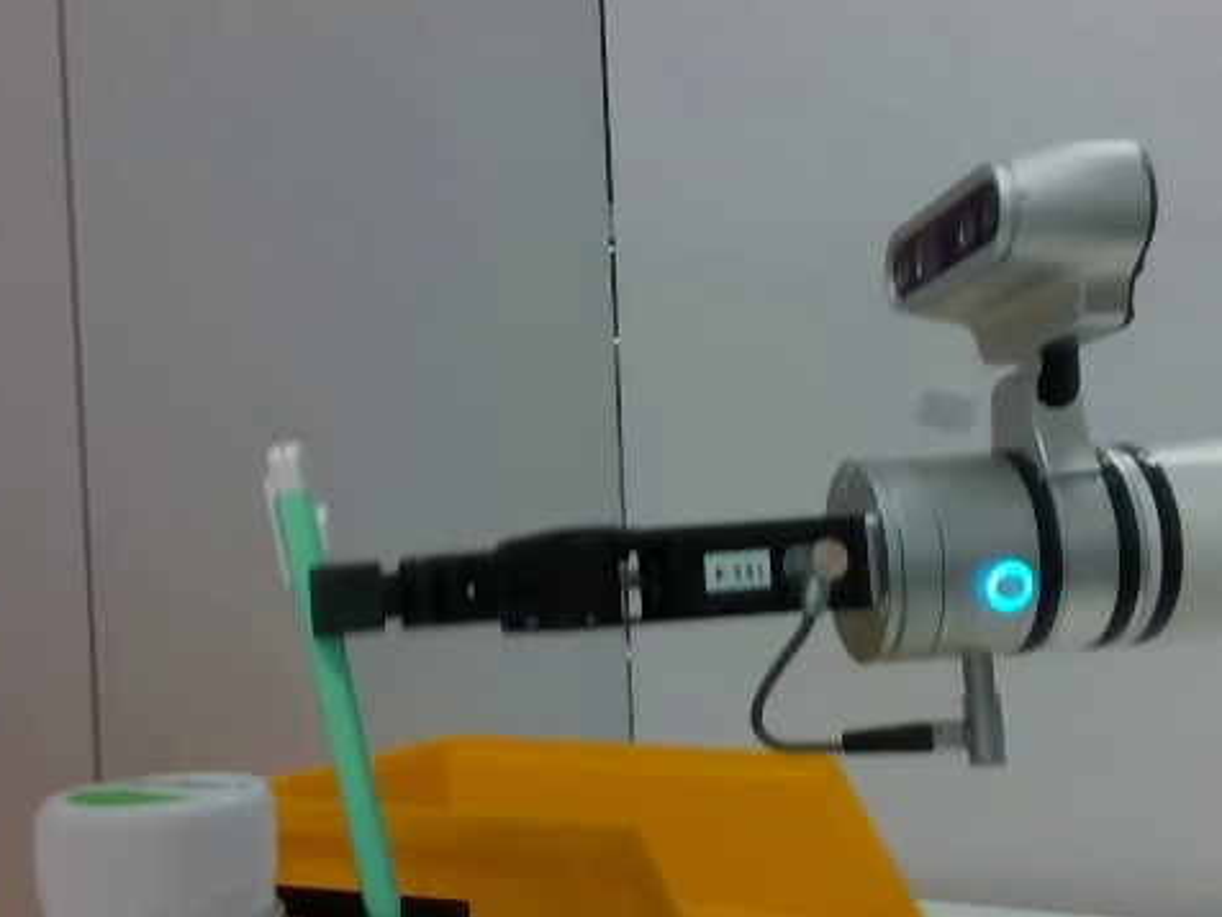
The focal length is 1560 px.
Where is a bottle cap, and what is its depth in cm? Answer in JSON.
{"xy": [145, 861], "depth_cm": 20.4}
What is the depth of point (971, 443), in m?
0.84
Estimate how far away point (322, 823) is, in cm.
52.4
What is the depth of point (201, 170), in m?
0.64
